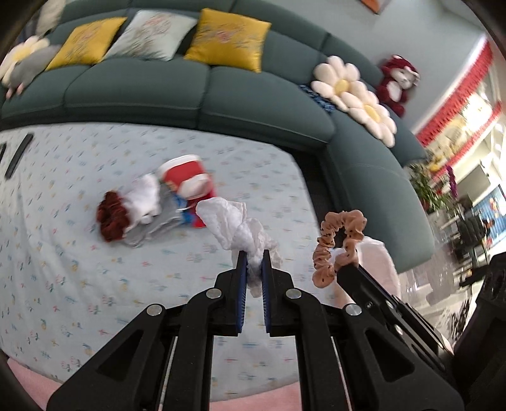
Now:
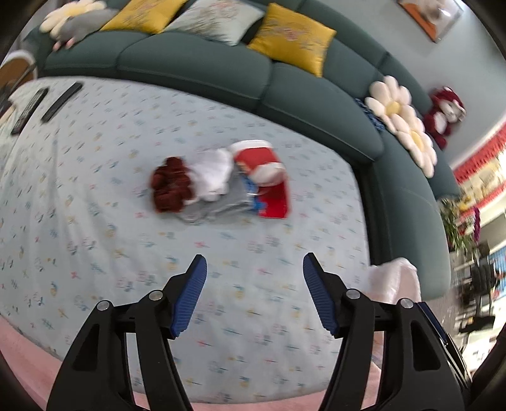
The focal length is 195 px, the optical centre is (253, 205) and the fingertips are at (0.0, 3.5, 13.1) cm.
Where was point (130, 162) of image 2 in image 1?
[79, 203]
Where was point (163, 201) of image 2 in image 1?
[108, 233]
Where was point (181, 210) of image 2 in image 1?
[124, 237]
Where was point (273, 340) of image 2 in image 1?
[227, 339]
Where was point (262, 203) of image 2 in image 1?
[193, 215]
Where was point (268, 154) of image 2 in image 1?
[195, 167]
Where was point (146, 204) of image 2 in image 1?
[97, 237]
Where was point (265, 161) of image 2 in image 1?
[190, 175]
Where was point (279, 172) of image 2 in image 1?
[204, 183]
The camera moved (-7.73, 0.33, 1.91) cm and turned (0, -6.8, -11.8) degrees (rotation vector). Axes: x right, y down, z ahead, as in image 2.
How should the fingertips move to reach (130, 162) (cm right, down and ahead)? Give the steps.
In image 1: (79, 203)
Lens distortion: too large to triangulate
Estimated depth ≈ 26.7 cm
Right of the camera ≈ -20.1 cm
Down from the camera ≈ -6.9 cm
From the fingertips = (right, down, depth) − fingertips = (-20.1, -6.9, 26.7) − (0.0, 3.5, 13.1) = (-20.1, -10.4, 13.6) cm
Is that point where the fingertips would close? no
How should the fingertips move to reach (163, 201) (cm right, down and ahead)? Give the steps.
In image 1: (108, 233)
Lens distortion: too large to triangulate
Estimated depth ≈ 24.3 cm
Right of the camera ≈ -12.1 cm
Down from the camera ≈ -0.5 cm
From the fingertips = (right, down, depth) − fingertips = (-12.1, -0.5, 24.3) − (0.0, 3.5, 13.1) = (-12.1, -4.0, 11.2) cm
Is that point where the fingertips would close? no
